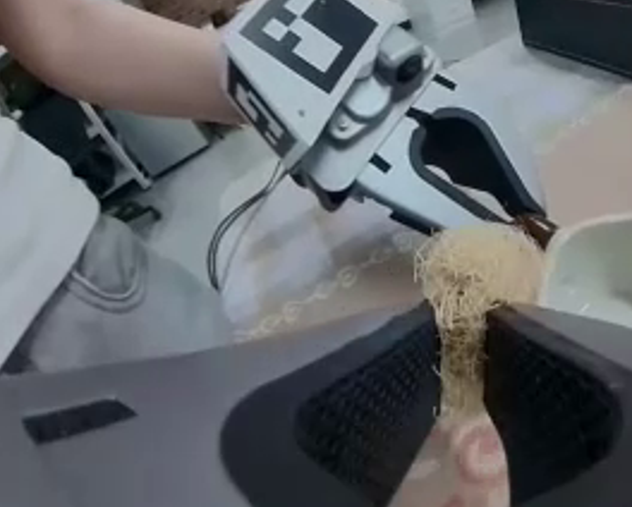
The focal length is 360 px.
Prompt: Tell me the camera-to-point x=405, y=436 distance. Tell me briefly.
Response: Point x=405, y=436 lies at roughly 101 millimetres from the camera.

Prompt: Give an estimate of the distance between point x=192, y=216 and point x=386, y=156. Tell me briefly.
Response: The real-world distance between point x=192, y=216 and point x=386, y=156 is approximately 2258 millimetres.

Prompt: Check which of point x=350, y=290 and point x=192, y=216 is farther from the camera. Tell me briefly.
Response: When point x=350, y=290 and point x=192, y=216 are compared by camera distance, the farther is point x=192, y=216.

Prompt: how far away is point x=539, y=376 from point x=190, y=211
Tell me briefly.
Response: Point x=190, y=211 and point x=539, y=376 are 2444 millimetres apart.

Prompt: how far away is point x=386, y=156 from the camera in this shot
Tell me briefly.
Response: In this image, the depth of point x=386, y=156 is roughly 187 millimetres.

